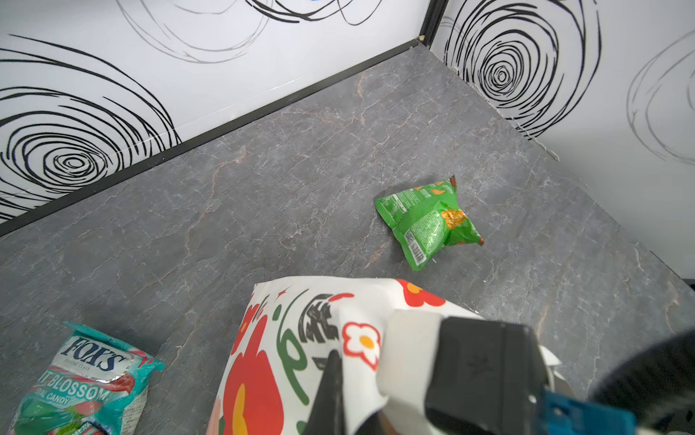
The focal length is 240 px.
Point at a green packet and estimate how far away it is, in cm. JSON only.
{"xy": [425, 218], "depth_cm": 34.4}
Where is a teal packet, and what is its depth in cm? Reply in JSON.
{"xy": [88, 396], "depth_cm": 23.5}
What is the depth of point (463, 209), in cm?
42.6
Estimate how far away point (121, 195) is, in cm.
37.7
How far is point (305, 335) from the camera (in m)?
0.126
